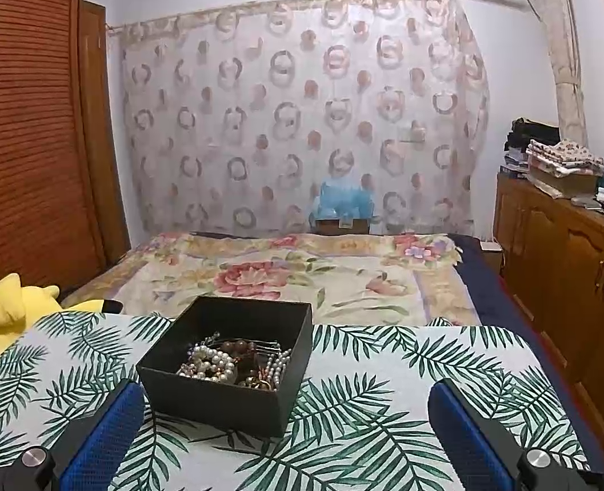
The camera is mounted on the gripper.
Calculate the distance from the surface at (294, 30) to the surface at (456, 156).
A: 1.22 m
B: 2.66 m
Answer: A
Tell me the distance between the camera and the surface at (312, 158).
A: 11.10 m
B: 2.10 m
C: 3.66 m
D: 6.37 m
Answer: B
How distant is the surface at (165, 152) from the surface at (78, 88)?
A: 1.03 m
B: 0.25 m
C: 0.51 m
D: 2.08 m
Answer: A
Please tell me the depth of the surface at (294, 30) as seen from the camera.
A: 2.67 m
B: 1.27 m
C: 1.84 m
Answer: C
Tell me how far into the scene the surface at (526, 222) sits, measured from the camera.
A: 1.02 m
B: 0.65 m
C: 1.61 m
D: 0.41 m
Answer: C
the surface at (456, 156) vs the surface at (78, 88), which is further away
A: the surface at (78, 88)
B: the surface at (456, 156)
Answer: B
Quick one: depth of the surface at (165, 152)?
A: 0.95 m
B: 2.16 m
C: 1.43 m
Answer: B
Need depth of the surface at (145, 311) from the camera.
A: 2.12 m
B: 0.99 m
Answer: B
